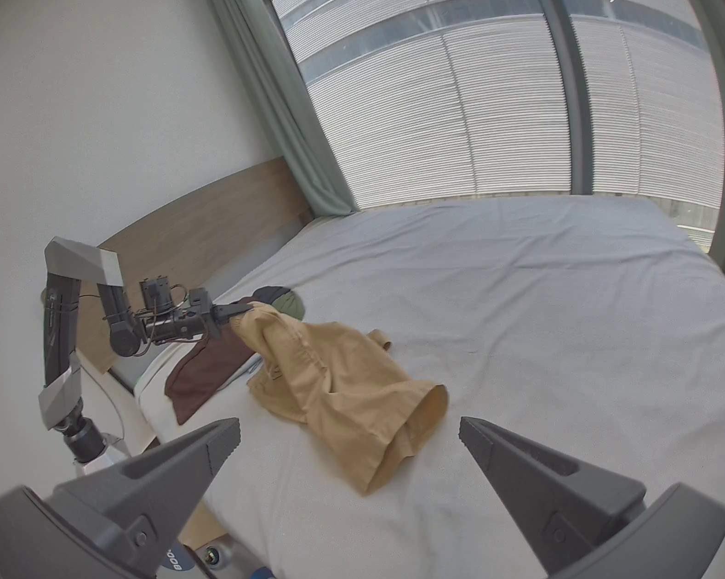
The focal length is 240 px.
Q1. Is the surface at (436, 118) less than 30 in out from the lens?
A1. No

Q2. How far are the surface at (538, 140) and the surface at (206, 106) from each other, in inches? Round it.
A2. 69

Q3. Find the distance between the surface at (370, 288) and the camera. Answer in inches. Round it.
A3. 28

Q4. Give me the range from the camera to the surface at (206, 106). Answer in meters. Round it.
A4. 0.96

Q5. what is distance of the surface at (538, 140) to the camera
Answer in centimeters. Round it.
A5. 93

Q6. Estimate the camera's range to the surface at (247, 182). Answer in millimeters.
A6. 1175

